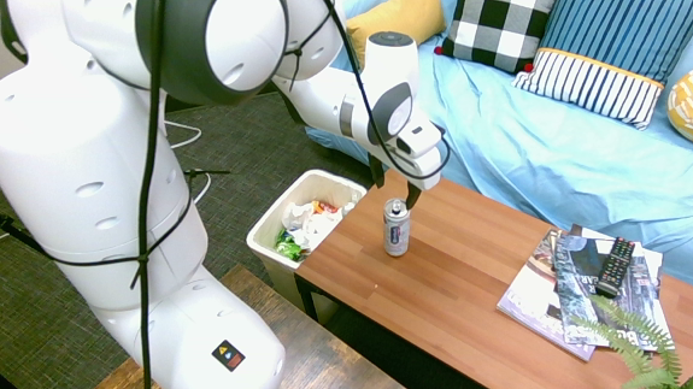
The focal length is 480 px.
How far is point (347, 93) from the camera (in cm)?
67.3
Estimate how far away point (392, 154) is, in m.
0.854
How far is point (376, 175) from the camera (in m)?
0.959
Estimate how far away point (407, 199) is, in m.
0.912
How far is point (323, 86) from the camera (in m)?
0.689
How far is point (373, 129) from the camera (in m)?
0.670
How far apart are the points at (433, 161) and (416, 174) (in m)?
0.041
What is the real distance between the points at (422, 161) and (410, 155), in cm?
2.3
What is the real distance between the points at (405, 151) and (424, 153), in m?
0.033
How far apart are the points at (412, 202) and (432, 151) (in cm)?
15.5
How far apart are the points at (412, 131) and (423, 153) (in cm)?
4.0
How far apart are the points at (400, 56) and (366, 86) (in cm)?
7.0
